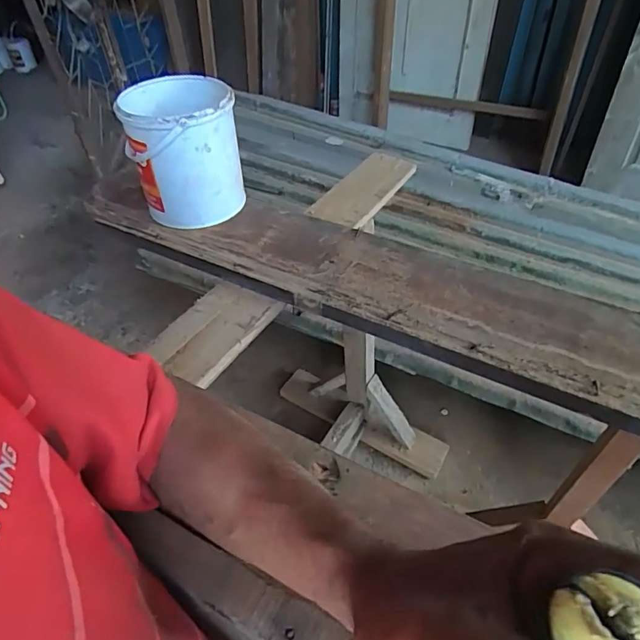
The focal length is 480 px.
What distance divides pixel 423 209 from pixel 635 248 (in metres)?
0.737

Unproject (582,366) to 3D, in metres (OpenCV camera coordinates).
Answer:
(0.329, 0.058, 0.603)

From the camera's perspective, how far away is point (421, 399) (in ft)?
5.362

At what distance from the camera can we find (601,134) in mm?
2300

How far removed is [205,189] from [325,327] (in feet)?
2.560

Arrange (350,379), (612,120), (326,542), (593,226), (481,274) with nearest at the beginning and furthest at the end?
1. (326,542)
2. (481,274)
3. (350,379)
4. (593,226)
5. (612,120)

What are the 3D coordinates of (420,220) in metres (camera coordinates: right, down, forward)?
(0.371, -0.367, 1.776)

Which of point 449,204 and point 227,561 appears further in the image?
point 449,204

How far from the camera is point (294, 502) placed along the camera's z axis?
0.253m

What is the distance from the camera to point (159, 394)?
328 mm

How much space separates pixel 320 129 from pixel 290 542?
73.10 inches

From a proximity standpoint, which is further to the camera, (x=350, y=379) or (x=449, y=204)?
(x=449, y=204)

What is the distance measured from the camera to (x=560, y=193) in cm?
177.4

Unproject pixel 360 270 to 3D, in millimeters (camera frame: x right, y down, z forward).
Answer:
(62, -76, 736)

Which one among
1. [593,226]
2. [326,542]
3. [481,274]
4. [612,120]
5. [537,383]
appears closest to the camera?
[326,542]

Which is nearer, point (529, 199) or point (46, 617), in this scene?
point (46, 617)

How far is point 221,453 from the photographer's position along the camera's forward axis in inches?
11.49

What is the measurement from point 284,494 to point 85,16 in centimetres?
271.2

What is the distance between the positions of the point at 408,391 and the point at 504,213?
76.6 centimetres

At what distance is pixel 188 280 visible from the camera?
5.533 feet

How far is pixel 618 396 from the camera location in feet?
1.876

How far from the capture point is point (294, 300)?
71.8 cm

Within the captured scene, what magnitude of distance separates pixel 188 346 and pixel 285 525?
18.58 inches
